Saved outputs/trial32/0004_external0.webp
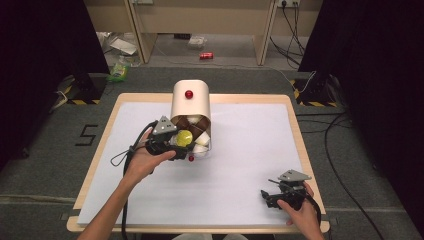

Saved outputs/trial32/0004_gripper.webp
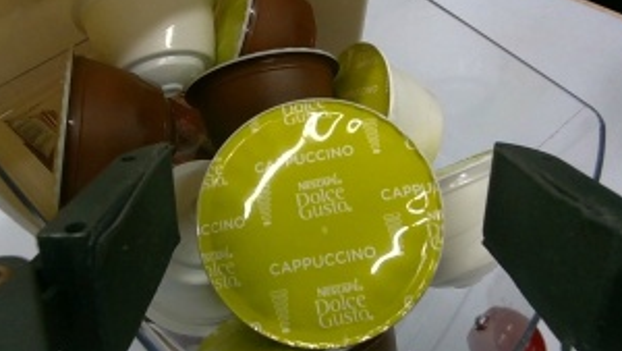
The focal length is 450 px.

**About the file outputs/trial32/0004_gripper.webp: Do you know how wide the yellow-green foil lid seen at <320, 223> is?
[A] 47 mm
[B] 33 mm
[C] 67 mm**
[A]

